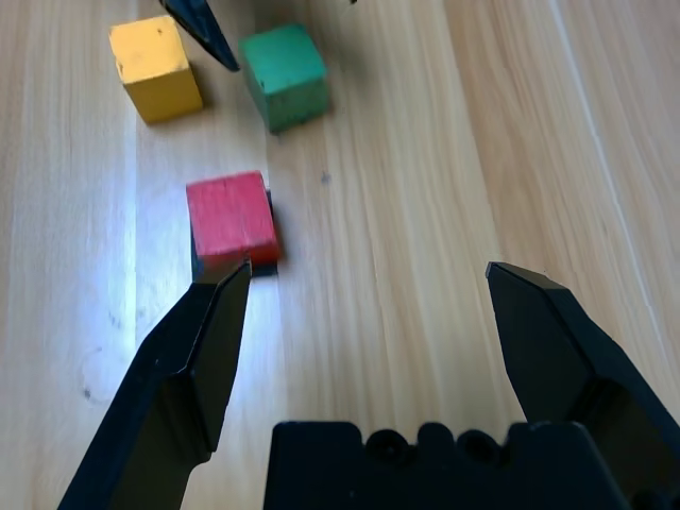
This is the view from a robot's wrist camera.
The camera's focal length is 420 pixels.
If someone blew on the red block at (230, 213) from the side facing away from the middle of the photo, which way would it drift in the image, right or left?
right
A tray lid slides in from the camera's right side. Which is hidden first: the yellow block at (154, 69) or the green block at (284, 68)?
the green block
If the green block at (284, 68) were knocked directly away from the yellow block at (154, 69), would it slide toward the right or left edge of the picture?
right
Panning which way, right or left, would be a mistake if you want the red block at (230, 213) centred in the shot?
right
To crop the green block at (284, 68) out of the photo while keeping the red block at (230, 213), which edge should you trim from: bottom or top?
top
